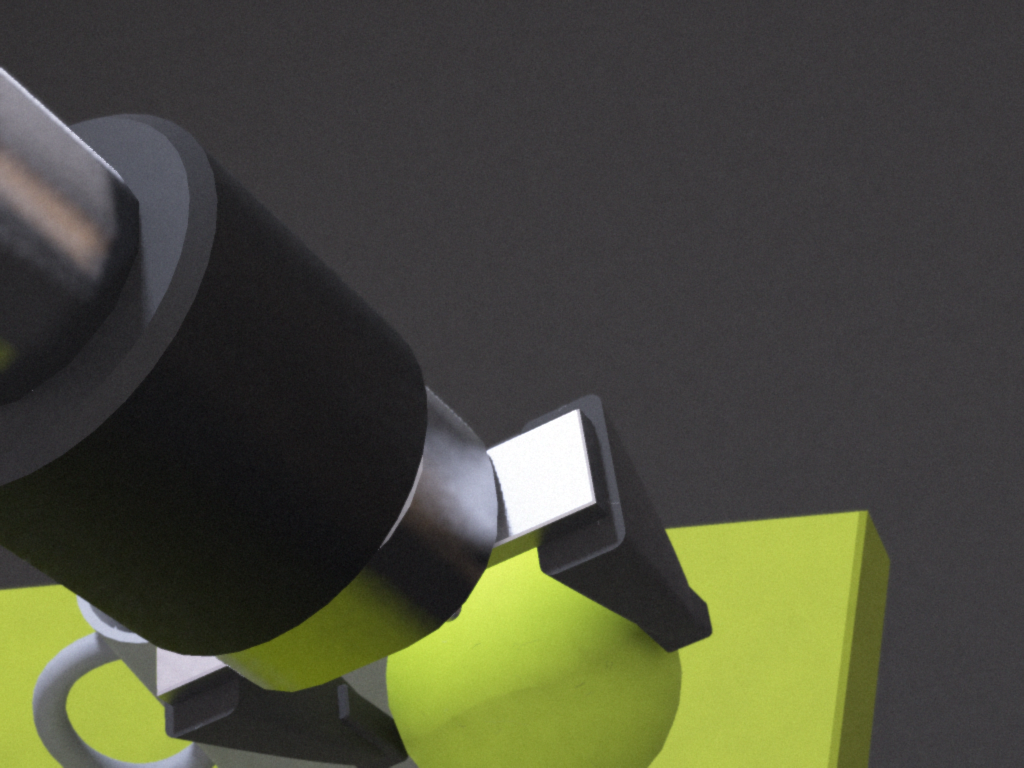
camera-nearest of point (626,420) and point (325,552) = point (325,552)
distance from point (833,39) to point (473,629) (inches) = 72
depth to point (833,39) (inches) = 85
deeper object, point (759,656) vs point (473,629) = point (759,656)
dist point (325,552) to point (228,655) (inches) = 2
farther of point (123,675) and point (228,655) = point (123,675)
